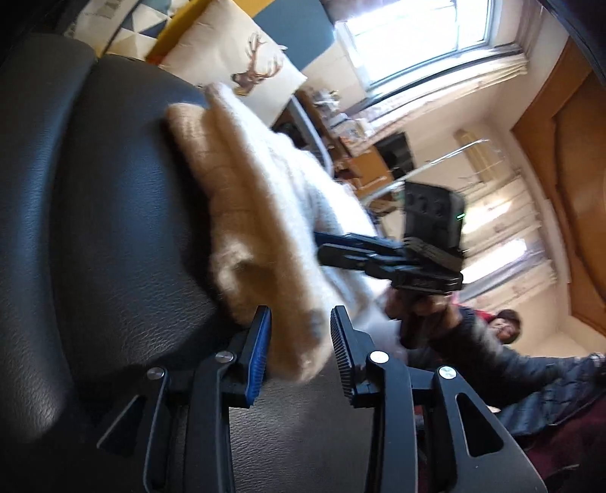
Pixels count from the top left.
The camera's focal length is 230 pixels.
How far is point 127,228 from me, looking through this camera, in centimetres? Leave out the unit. 8.9
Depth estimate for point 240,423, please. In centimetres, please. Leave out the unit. 9.0
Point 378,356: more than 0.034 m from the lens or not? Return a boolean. true
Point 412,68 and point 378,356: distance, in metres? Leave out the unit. 2.084
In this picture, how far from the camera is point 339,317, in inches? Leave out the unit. 4.0
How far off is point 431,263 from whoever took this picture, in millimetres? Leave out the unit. 186
